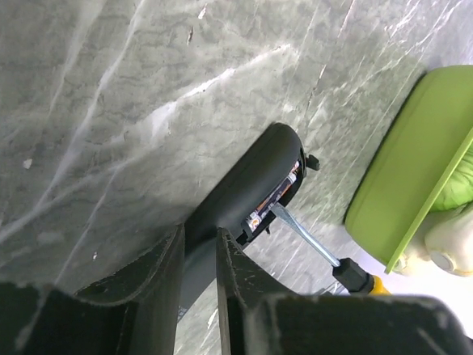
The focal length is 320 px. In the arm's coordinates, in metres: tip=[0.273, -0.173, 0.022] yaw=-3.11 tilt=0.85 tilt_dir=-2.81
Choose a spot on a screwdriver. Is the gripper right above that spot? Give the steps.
Screwdriver: pixel (358, 282)
Where the gripper would land: (180, 219)
Offset right in the picture: about 0.052 m
Offset up in the picture: about -0.031 m
Picture right, in the arm's axes = (cos(yaw), sin(yaw)) = (cos(-3.11), sin(-3.11)) = (-1.000, -0.032)
Picture up, in the arm's axes = (-sin(yaw), cos(yaw)) = (0.032, -1.000)
Move = offset right * picture right + offset up * picture up = 0.052 * (-1.000, -0.032) + (-0.031) * (0.032, -1.000) = (-0.053, 0.029) m
New position = tip + move = (0.273, -0.173) + (-0.053, 0.029) = (0.220, -0.144) m
Distance to move = sqrt((-0.053)^2 + 0.029^2) = 0.060 m
Lined up (within 0.02 m)? 0.060 >= 0.02, so no
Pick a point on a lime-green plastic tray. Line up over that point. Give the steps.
Lime-green plastic tray: pixel (428, 139)
Where the gripper would land: (180, 219)
Offset right in the picture: about 0.308 m
Offset up in the picture: about -0.052 m (measured in the arm's xy plane; from this camera angle, the point appears above the landing spot)
Picture right, in the arm's axes = (cos(yaw), sin(yaw)) = (cos(-3.11), sin(-3.11)) = (-1.000, -0.032)
Picture up, in the arm's axes = (-sin(yaw), cos(yaw)) = (0.032, -1.000)
Move = offset right * picture right + offset up * picture up = 0.308 * (-1.000, -0.032) + (-0.052) * (0.032, -1.000) = (-0.310, 0.042) m
New position = tip + move = (0.273, -0.173) + (-0.310, 0.042) = (-0.037, -0.131) m
Distance to move = sqrt((-0.310)^2 + 0.042^2) = 0.313 m
Lined up to begin with (within 0.02 m)? 0.313 >= 0.02, so no
